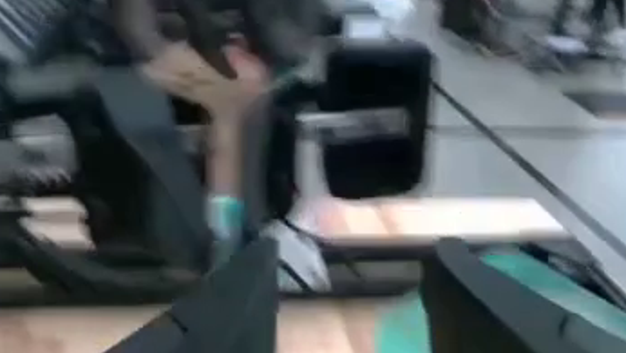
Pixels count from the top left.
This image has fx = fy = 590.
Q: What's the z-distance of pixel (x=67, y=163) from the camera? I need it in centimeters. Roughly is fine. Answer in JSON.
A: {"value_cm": 20}
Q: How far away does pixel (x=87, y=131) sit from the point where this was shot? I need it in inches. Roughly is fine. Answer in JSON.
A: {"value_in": 7}
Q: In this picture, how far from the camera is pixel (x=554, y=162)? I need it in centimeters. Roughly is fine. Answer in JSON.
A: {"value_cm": 300}
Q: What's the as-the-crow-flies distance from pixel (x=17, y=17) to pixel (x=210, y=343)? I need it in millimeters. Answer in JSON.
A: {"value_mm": 1080}
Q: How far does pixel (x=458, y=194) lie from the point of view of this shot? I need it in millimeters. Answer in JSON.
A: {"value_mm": 2591}
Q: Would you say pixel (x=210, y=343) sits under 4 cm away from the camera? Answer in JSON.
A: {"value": false}
